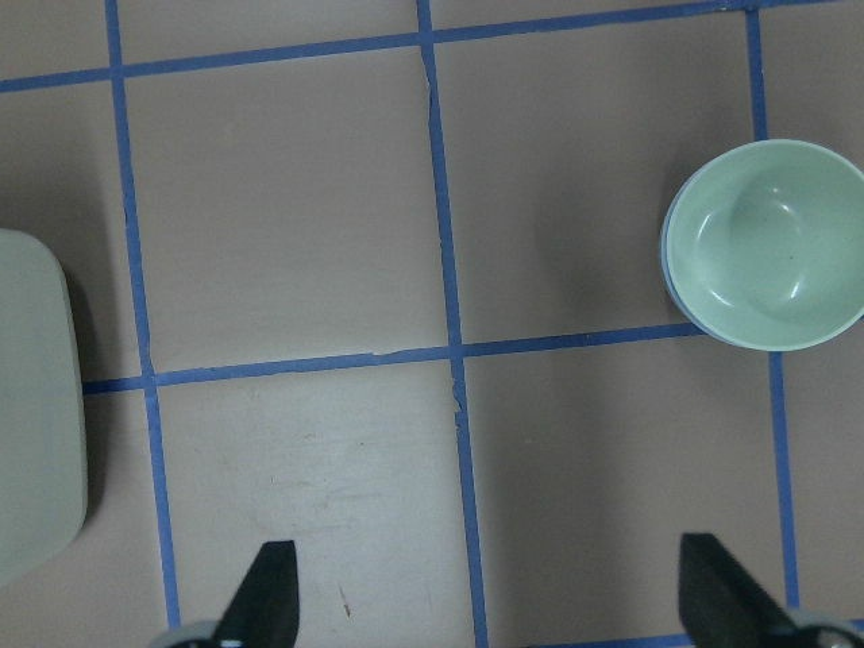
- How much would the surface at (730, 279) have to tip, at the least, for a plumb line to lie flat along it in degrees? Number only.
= 87
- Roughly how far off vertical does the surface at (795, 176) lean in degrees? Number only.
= 26
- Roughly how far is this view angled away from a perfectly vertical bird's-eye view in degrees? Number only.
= 6
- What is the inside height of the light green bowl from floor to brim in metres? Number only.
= 0.042
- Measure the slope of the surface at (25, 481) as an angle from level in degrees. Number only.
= 83
